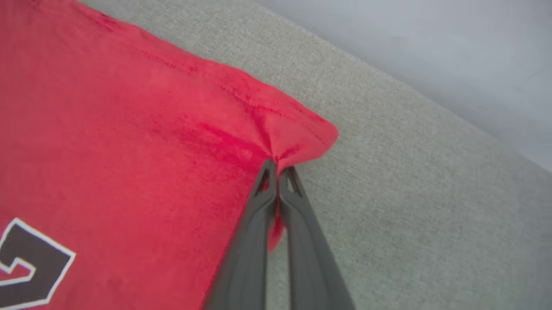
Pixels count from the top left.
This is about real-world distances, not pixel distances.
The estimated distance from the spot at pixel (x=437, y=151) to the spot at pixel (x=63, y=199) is 278 millimeters.
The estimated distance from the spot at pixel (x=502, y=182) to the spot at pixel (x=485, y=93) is 151 millimeters.
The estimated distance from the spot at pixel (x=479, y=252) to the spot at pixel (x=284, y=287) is 162 millimeters.
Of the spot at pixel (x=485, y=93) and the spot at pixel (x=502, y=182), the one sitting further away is the spot at pixel (x=485, y=93).
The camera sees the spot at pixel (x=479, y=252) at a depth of 161 millimeters.
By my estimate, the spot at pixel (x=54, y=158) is 131 millimeters from the camera.
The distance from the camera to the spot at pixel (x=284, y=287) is 135 millimeters.
